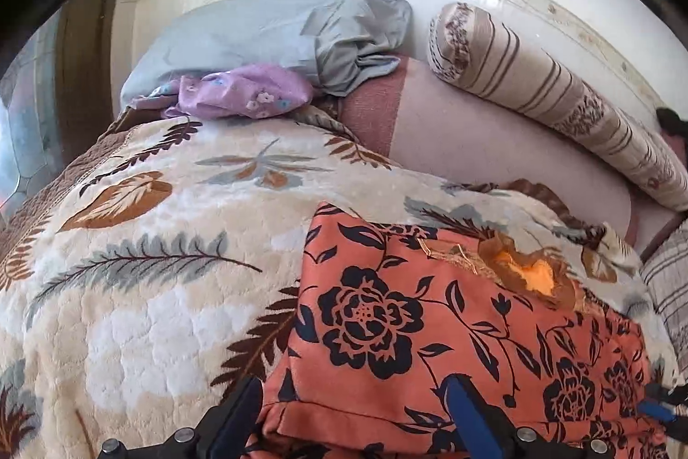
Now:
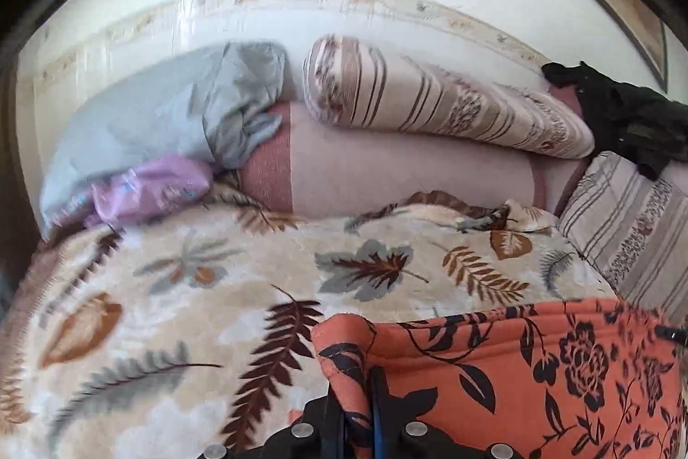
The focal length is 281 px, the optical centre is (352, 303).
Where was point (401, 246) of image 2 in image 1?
[497, 223]
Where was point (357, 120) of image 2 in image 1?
[478, 85]
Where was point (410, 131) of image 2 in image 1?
[528, 116]
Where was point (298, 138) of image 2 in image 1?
[412, 85]
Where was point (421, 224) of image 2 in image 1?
[518, 213]
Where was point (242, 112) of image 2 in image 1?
[358, 46]
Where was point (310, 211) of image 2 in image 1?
[407, 161]
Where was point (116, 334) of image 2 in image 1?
[153, 211]
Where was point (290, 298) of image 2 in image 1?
hidden
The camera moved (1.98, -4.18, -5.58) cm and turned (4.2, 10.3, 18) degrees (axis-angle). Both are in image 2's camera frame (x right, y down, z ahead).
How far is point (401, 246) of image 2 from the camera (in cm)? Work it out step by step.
In image 1: (497, 223)
Lens distortion: too large to triangulate
Depth by eye ≈ 43.8 cm
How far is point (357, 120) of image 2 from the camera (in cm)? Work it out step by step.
In image 1: (478, 85)
Lens distortion: too large to triangulate
Depth by eye ≈ 42.4 cm
